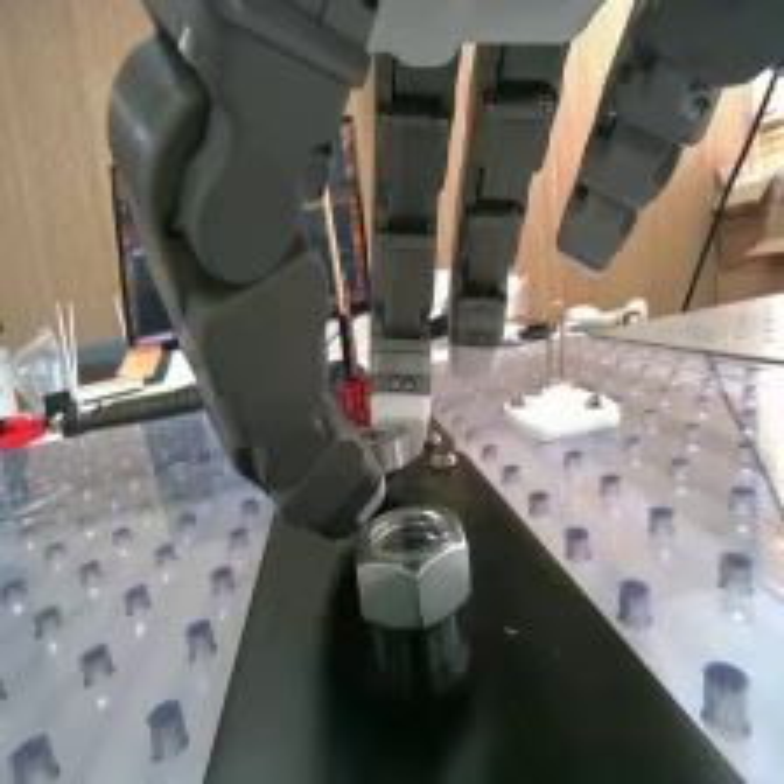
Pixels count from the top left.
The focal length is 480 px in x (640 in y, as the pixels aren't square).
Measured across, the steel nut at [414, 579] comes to 1.8 cm.
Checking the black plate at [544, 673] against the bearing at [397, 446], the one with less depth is the black plate.
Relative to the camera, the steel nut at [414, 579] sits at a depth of 7.4 cm.
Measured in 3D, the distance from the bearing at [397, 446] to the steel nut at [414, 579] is 7.2 cm.
